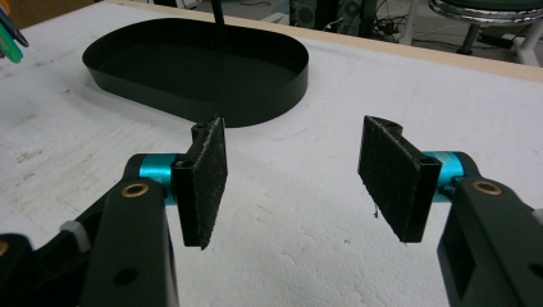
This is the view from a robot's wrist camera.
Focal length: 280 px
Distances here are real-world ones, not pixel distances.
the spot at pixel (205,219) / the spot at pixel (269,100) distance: 177mm
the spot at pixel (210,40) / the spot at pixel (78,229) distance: 371mm
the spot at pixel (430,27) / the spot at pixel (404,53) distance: 1866mm
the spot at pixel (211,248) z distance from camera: 182mm
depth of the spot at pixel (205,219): 93mm
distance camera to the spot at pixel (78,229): 72mm
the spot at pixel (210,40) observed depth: 395mm
